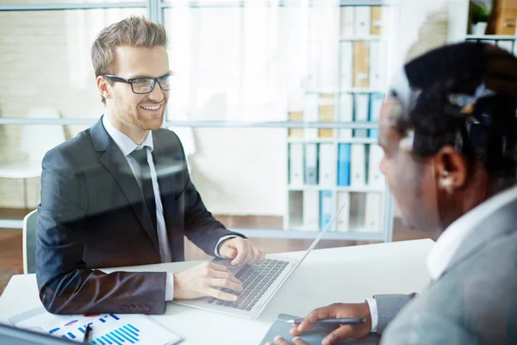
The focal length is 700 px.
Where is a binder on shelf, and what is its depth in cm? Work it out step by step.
Pixel: (346, 65)
Edges: (345, 90), (347, 41)
Span in the image = √((347 - 345)² + (90 - 41)²) = 49 px
Real span ≈ 31.0 cm
Distance from the camera = focal length · real span / span in the image = 700 · 31.0 / 49 = 442.9 cm
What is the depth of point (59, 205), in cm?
327.4
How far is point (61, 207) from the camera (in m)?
3.28
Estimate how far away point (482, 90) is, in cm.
200.5
